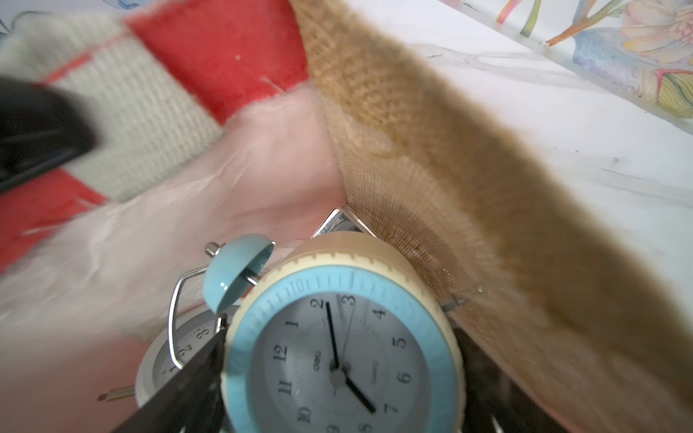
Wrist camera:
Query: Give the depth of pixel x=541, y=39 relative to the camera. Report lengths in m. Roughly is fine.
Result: 0.34 m
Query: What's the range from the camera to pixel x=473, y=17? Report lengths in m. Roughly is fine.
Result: 0.36 m
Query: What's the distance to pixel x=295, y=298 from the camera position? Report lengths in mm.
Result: 73 mm
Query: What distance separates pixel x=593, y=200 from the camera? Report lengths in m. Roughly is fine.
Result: 0.26 m
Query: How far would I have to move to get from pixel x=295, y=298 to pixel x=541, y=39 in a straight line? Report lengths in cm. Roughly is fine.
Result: 47 cm
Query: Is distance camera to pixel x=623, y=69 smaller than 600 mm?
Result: yes
